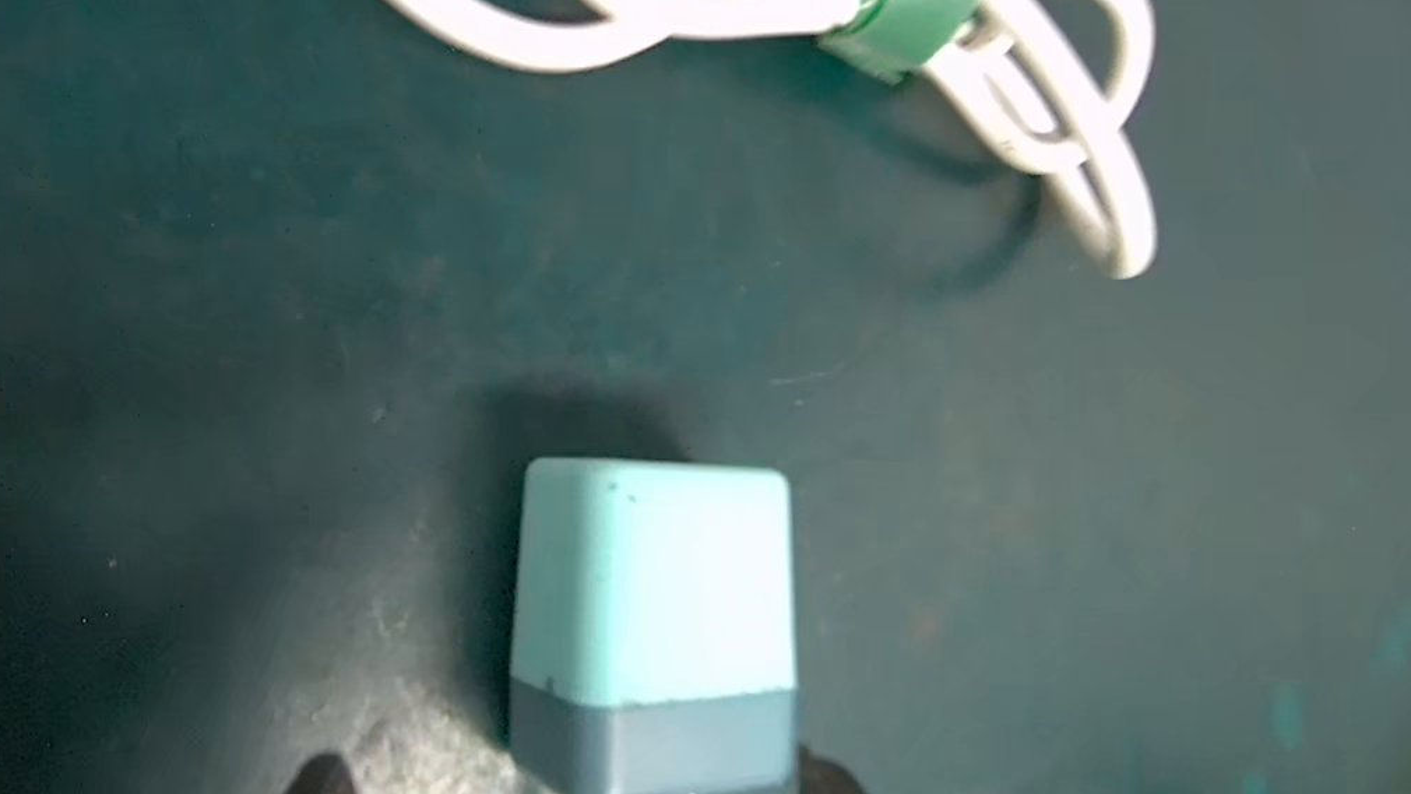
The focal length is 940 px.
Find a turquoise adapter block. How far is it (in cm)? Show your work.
Location: (655, 682)
Edge pixels: (512, 682), (795, 682)
Apparent size = 795 − 512 = 283 px
Actual size ≈ 4.4 cm
Distance = focal length × actual size ÷ apparent size = 940 × 4.4 ÷ 283 = 14.6 cm
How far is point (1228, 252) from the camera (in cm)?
28.1
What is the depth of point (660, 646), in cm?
13.6
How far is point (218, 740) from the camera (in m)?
0.128
